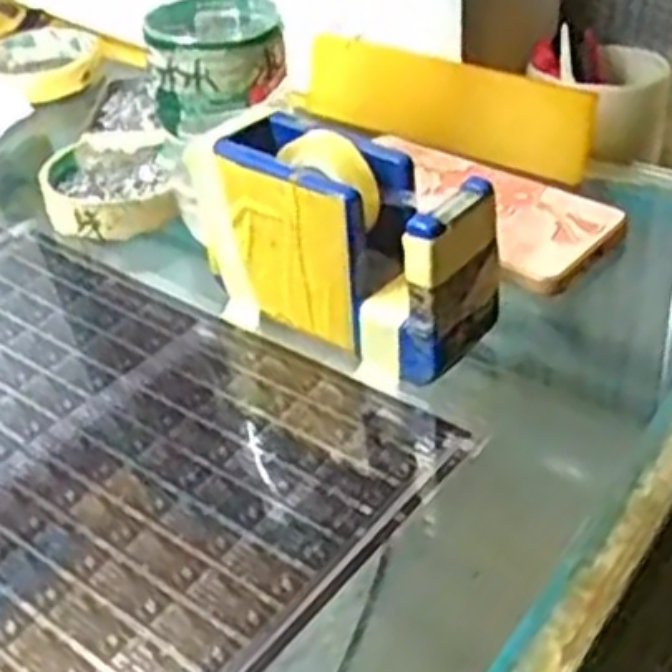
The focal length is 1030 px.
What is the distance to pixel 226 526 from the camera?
0.376m

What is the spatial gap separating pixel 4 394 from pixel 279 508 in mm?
145

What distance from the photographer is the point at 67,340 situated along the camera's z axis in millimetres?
475

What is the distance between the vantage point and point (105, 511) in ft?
1.270

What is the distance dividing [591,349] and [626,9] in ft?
0.747

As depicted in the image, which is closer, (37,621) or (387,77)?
(37,621)

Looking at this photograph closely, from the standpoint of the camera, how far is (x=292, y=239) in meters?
0.437

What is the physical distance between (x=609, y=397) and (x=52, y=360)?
0.399 meters

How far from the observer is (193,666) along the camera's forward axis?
330mm

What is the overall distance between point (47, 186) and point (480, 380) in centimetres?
31.6

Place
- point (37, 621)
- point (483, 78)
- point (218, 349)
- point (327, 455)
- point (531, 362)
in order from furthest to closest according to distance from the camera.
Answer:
point (531, 362) > point (483, 78) > point (218, 349) > point (327, 455) > point (37, 621)

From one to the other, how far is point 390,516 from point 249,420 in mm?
80

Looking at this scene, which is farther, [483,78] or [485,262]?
[483,78]

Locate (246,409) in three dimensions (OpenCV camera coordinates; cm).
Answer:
(-3.7, 3.0, 42.9)

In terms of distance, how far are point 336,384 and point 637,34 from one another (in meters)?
0.360

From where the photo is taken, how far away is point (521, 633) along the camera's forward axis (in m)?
0.335

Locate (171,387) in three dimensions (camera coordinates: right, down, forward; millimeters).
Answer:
(-70, 22, 444)

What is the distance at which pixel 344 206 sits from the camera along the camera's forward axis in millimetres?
408

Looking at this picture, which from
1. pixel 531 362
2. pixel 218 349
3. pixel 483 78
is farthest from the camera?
pixel 531 362

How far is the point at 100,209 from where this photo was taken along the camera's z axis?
0.543 meters

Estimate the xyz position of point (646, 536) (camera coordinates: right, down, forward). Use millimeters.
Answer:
(112, 72, 368)

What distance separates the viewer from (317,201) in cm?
41.4

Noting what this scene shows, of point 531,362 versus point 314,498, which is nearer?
point 314,498
